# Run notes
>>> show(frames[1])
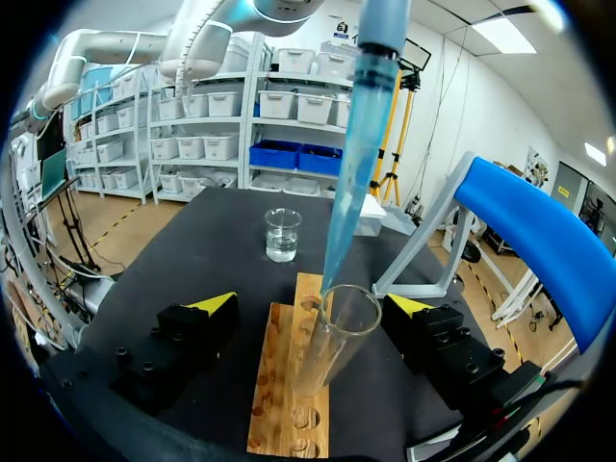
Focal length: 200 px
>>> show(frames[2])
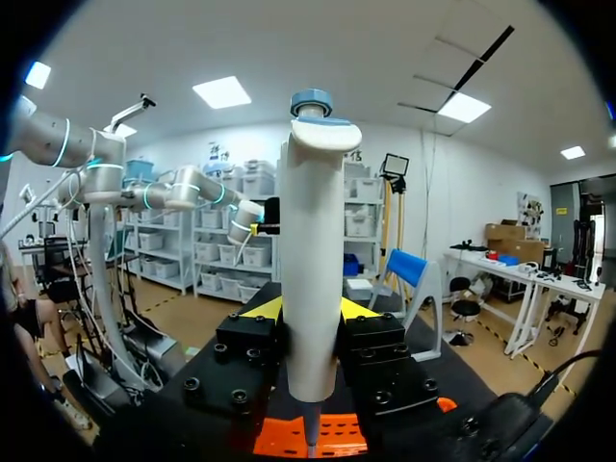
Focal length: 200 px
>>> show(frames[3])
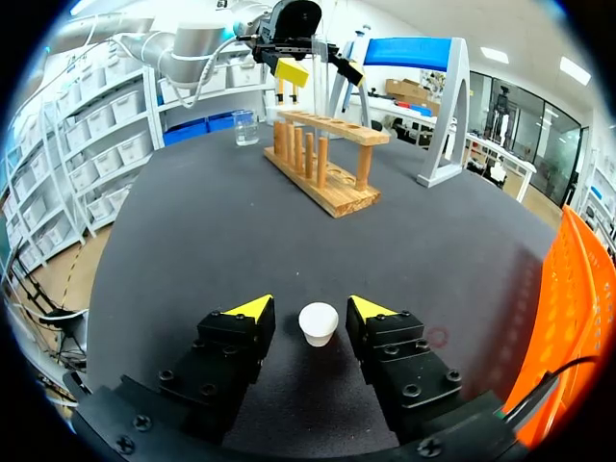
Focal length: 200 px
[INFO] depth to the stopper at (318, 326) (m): 0.10
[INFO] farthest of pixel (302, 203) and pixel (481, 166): pixel (481, 166)
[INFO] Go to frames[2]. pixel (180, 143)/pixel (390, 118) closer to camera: pixel (390, 118)
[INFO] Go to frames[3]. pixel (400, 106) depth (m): 1.83
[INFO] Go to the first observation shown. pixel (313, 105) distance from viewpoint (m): 1.39
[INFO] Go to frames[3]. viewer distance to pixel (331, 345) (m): 0.11
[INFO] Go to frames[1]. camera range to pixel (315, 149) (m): 2.09
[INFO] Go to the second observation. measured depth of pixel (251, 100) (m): 2.21
